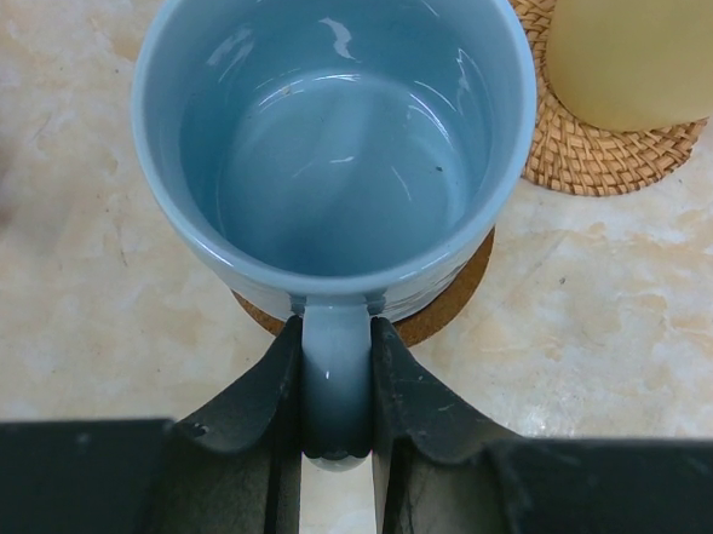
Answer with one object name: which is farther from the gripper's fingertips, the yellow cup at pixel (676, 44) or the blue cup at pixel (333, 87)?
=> yellow cup
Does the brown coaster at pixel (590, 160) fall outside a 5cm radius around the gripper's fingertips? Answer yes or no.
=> yes
